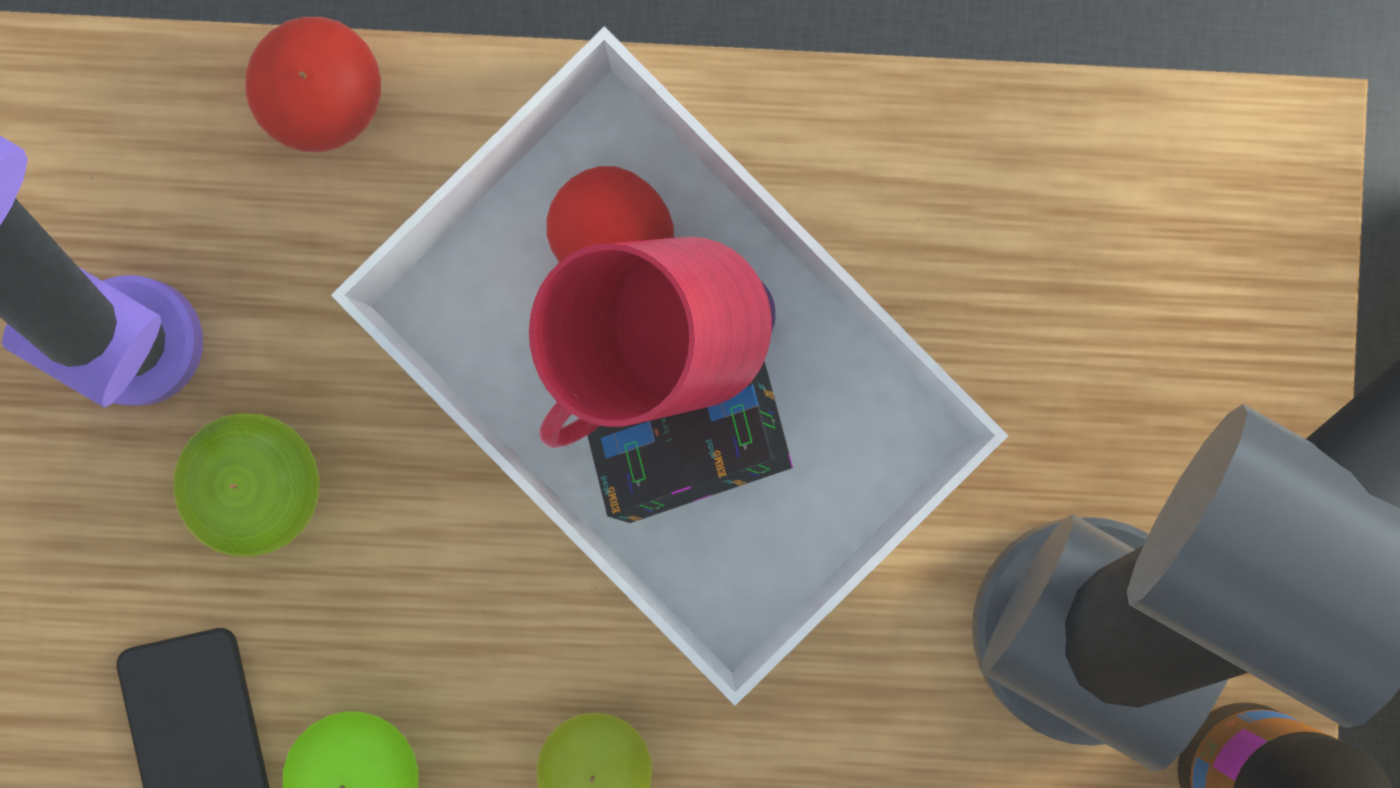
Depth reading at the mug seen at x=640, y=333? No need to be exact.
1.4 m
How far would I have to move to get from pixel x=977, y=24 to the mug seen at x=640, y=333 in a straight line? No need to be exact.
0.8 m
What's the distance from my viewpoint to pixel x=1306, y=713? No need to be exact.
1.5 m
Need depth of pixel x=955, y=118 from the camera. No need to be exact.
1.5 m
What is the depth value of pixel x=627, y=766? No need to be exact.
1.5 m
